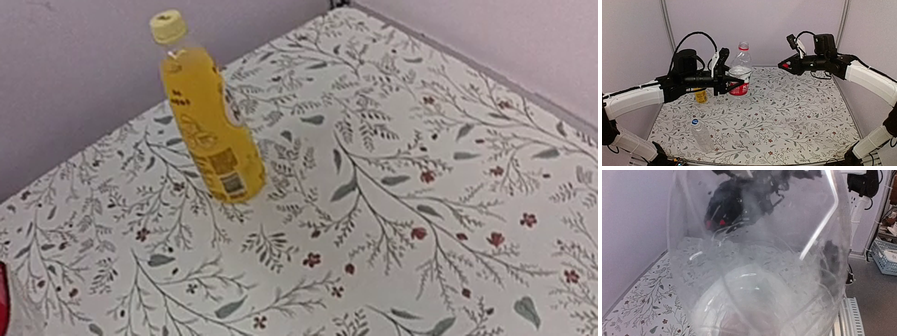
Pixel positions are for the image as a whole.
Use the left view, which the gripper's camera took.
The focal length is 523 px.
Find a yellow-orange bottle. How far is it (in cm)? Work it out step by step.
Pixel: (210, 118)
Edge pixels: (175, 121), (225, 95)
Size in pixels = sqrt((225 - 175)**2 + (121 - 95)**2) = 56 px
Physical size ~ 5.6 cm
Depth = focal length * physical size / size in pixels = 523 * 5.6 / 56 = 52.3 cm
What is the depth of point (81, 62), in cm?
69.6
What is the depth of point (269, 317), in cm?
46.4
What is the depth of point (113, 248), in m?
0.565
